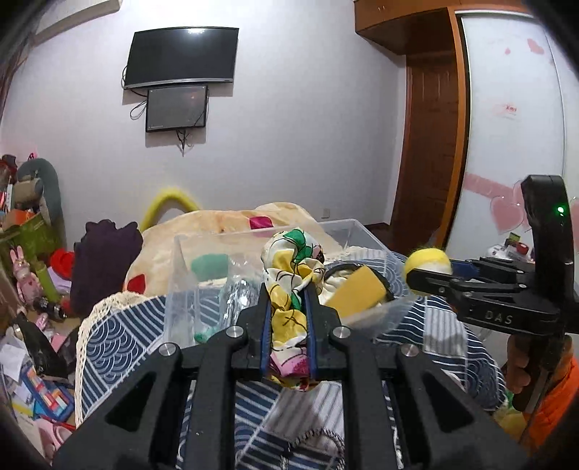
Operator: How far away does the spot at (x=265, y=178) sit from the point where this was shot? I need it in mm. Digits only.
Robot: 1581
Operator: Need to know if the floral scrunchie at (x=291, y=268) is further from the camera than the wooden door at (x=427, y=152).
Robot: no
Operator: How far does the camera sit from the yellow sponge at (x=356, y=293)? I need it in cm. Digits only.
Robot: 19.7
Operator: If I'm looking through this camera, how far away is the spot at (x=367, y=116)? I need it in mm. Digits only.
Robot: 1736
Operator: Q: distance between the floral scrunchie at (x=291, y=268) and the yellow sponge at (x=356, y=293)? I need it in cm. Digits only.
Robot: 10.3
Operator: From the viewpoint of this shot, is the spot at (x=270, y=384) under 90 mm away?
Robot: no
